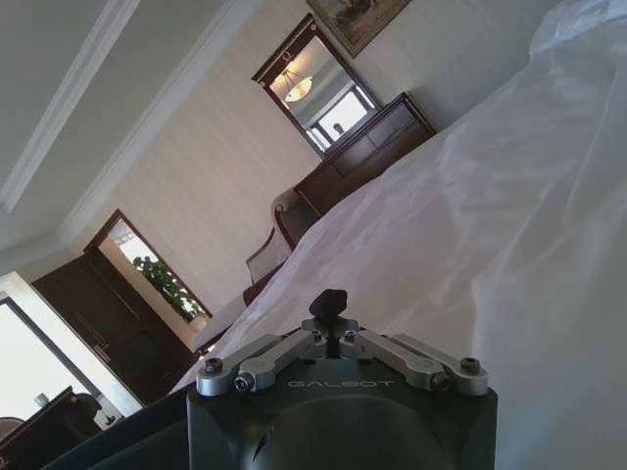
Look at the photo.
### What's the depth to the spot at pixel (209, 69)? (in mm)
Roughly 3629 mm.

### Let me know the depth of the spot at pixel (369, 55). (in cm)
Roughly 317.0 cm.

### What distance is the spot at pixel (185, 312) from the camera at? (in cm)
Roughly 540.6 cm.

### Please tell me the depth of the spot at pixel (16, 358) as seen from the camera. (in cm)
Roughly 428.1 cm.

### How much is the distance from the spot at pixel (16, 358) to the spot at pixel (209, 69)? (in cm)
Roughly 384.1 cm.

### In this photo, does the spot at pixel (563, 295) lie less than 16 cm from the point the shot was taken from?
No.

